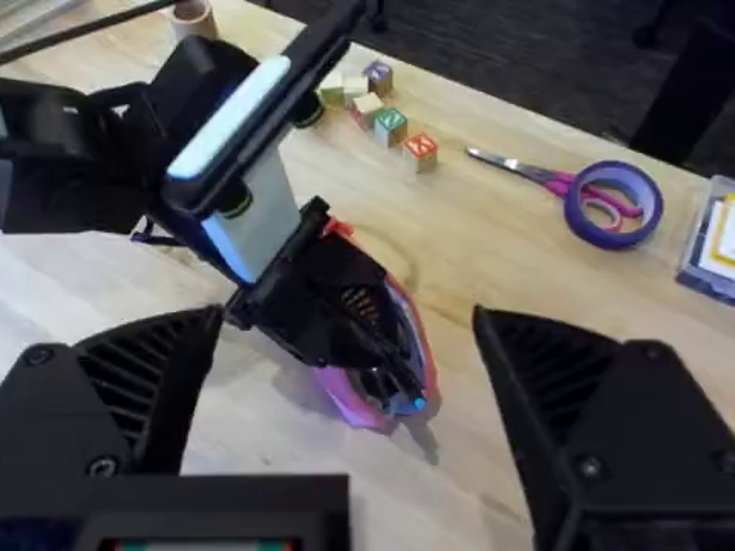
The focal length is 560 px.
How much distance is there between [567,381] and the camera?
0.142 m

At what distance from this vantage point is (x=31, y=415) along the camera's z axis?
12.0 centimetres

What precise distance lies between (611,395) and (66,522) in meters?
0.115

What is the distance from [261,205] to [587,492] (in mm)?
246

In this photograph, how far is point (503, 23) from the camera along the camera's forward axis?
2162 millimetres

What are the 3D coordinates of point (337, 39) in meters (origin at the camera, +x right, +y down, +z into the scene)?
(-0.015, -0.115, 0.269)

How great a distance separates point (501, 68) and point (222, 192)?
6.571 ft

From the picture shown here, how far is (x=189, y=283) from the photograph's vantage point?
0.604 m

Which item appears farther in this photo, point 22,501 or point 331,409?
point 331,409

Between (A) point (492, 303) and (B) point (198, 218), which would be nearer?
(B) point (198, 218)

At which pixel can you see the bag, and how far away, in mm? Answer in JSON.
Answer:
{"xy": [382, 395], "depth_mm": 491}

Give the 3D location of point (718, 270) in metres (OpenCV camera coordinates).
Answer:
(0.345, -0.006, 0.566)

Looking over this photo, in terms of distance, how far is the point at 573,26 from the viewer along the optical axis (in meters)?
2.143

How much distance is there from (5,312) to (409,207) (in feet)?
1.512

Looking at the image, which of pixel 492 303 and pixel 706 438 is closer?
pixel 706 438

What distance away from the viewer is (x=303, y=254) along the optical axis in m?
0.381

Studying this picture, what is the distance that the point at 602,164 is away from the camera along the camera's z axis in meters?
0.629

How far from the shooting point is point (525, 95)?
1.971 meters
